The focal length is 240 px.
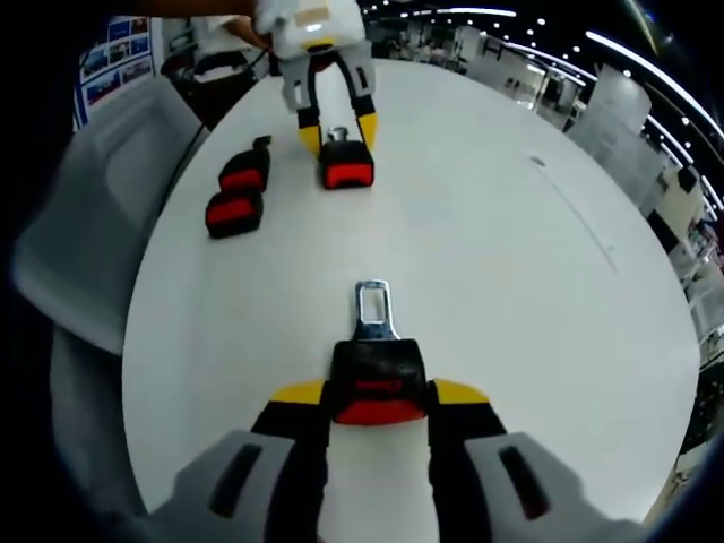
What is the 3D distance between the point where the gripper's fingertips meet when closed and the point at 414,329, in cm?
4.6

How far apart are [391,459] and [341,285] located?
120mm

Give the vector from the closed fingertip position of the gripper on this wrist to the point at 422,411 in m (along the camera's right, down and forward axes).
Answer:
(0.022, 0.004, -0.023)

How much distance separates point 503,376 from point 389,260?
120mm

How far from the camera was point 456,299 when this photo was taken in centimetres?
16.7

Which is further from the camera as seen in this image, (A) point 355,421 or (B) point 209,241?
(B) point 209,241

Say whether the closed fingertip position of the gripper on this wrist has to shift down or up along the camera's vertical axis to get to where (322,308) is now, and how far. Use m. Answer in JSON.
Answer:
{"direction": "up", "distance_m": 0.041}

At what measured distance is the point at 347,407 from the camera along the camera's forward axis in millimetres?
101

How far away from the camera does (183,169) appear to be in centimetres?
27.3

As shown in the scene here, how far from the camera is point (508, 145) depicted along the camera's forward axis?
1.162 ft

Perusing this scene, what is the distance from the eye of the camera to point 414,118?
1.194 ft

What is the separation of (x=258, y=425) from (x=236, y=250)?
156 millimetres

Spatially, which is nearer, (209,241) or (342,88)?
(209,241)

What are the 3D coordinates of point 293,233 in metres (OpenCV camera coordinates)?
(-0.064, -0.036, 0.191)

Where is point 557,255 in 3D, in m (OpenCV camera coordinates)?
(0.204, -0.024, 0.202)

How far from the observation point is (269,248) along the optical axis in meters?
0.18

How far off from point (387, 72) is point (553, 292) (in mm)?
984

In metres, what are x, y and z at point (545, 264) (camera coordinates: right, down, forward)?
(0.176, -0.013, 0.193)

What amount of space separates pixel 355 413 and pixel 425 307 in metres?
0.09

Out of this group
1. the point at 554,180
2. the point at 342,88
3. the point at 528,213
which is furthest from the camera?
the point at 342,88

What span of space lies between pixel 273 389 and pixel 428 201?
0.683ft

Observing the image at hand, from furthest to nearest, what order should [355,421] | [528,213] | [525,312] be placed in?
[528,213]
[525,312]
[355,421]

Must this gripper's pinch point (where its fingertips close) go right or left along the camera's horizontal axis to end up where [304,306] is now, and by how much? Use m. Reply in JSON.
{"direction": "left", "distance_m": 0.048}

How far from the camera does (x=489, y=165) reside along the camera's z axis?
0.940ft

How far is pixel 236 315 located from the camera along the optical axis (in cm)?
14.8

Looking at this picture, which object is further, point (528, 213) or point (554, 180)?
point (554, 180)

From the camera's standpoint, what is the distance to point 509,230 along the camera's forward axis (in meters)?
0.21
